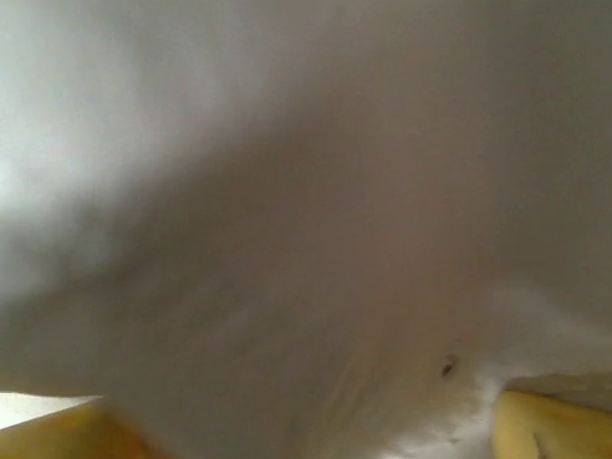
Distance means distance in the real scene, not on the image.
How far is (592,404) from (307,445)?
0.173 ft

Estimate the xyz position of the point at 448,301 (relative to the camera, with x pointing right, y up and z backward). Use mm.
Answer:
(26, -13, -89)

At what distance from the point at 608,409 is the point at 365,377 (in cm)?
4.2

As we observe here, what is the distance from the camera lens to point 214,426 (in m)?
0.097

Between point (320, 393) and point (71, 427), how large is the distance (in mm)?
44

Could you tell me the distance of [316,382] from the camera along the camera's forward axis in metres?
0.094

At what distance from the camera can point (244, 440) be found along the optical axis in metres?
0.097

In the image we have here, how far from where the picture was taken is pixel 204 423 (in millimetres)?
97

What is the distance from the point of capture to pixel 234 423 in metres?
0.097

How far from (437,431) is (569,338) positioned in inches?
1.20

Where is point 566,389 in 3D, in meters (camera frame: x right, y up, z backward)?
(0.047, -0.029, -0.086)

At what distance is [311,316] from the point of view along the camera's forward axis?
0.091 m

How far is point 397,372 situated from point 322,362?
1.4 cm

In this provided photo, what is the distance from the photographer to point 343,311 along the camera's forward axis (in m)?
0.090

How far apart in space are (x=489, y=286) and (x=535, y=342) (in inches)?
0.52

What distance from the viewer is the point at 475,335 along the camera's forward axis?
8.9 centimetres

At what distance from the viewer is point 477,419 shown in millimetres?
93

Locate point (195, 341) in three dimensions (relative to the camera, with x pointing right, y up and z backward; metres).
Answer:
(-0.022, -0.022, -0.096)
